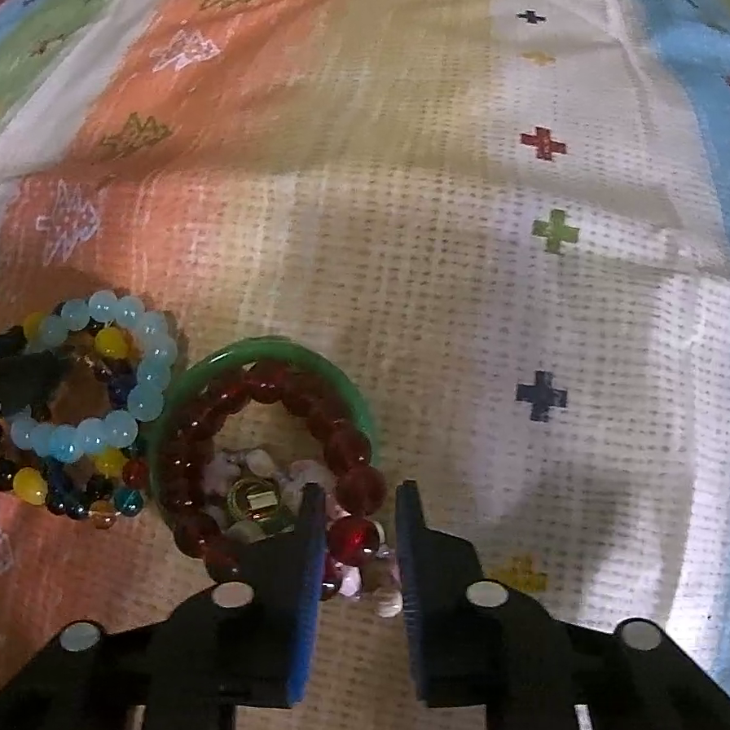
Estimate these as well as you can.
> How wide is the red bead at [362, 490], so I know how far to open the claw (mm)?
It measures about 13 mm.
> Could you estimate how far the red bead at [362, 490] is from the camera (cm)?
Looks like 12.7 cm.
